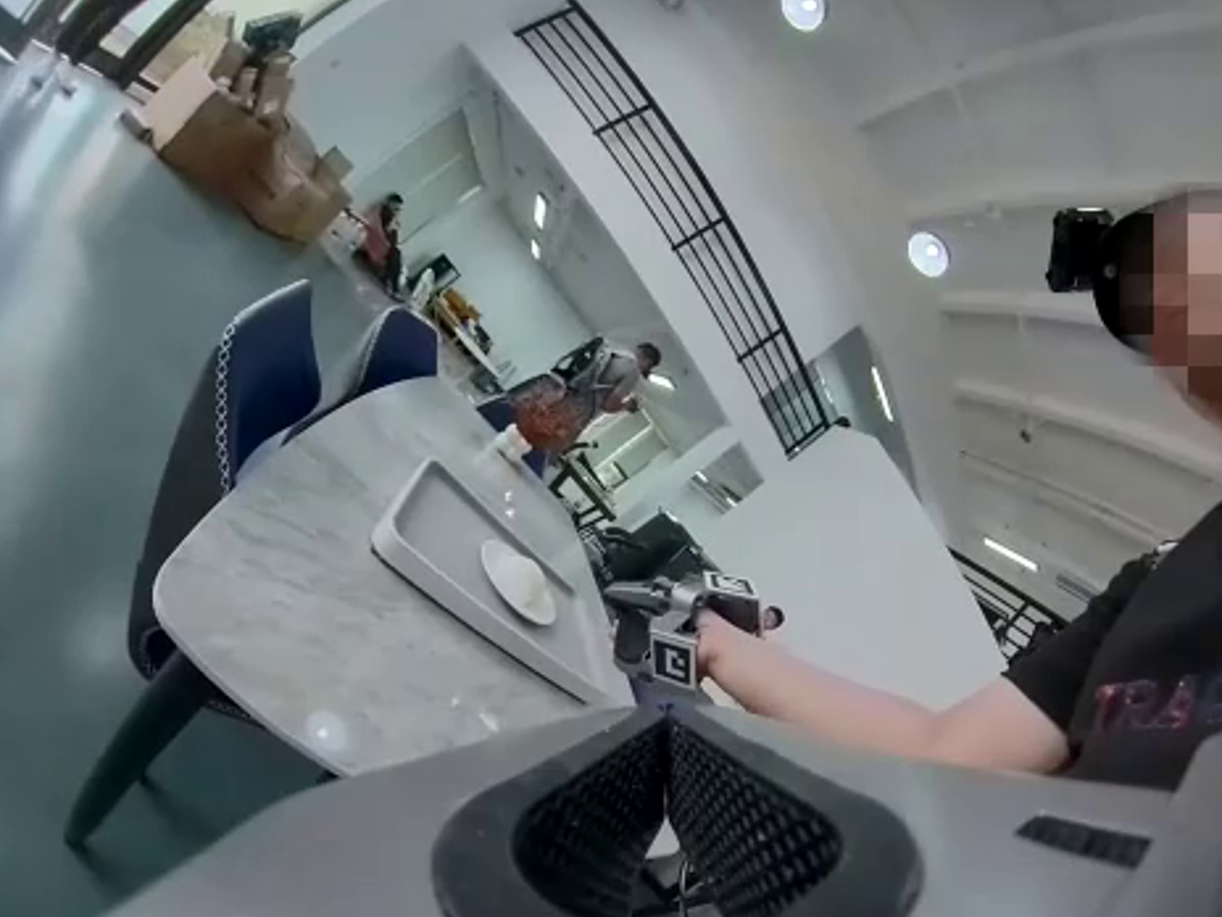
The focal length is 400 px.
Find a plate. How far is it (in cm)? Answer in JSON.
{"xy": [514, 575], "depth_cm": 59.7}
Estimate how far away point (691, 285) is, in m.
4.124
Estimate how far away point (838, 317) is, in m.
4.614
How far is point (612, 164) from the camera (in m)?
3.430
